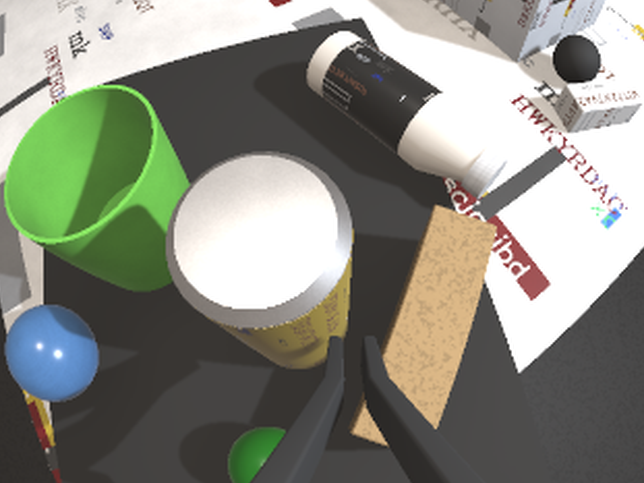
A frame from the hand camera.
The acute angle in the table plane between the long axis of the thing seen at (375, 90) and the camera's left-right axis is 46°.
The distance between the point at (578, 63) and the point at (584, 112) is 5 centimeters.
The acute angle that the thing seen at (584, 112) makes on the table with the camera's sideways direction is 12°.
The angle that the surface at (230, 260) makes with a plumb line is 90°.
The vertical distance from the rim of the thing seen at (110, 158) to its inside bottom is 9 centimeters.
